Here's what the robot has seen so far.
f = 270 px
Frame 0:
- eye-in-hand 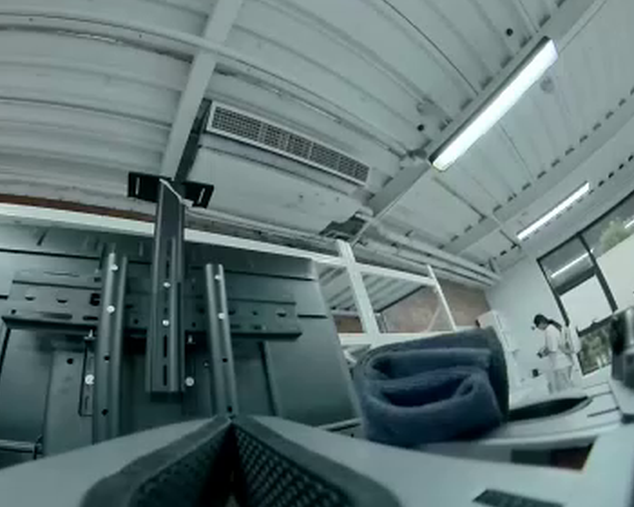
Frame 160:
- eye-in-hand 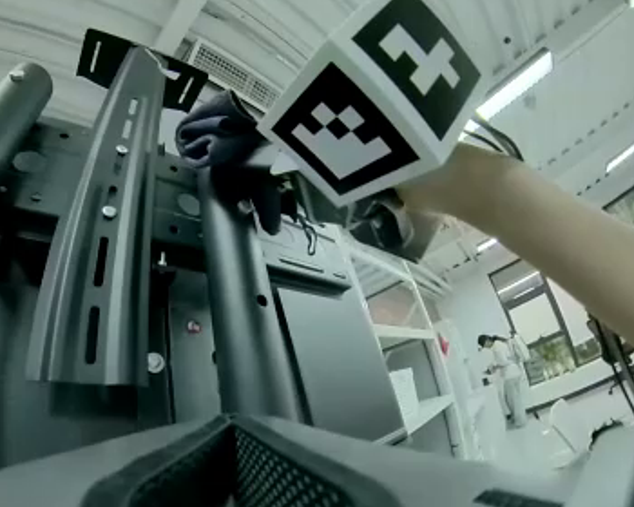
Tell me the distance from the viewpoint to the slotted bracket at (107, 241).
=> Approximately 0.5 feet.
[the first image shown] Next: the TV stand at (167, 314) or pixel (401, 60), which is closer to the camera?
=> That would be the TV stand at (167, 314).
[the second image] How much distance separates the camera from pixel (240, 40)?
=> Estimated at 4.3 feet.
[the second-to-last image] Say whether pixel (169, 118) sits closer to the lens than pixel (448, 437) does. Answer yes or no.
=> No.
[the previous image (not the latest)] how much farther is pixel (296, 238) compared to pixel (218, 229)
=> My estimate is 1.1 feet.
